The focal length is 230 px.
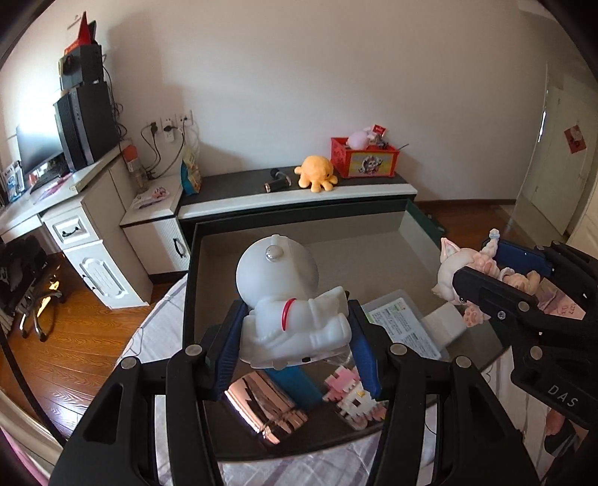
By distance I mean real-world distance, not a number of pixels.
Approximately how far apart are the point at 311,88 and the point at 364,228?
3.413 ft

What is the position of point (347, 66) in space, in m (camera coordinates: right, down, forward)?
(0.286, -0.949, 0.921)

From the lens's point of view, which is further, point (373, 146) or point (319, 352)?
point (373, 146)

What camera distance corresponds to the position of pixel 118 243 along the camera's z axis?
811 millimetres

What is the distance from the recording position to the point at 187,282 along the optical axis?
19.0cm

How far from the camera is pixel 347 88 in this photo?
100.5 centimetres

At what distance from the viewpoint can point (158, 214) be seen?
85.6cm

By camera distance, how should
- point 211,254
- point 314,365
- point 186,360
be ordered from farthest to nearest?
point 211,254, point 314,365, point 186,360

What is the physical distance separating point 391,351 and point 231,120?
1.213 m

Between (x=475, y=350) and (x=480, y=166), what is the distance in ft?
7.198

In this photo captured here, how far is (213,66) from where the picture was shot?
2.636ft

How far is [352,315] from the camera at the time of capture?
0.314 ft

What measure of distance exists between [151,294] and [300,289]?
1265 millimetres

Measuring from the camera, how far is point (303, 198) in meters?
0.978

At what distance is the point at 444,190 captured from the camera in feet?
5.328

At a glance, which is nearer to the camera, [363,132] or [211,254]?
[211,254]

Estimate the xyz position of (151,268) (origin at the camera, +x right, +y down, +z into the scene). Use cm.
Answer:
(-75.3, 11.7, 104.6)
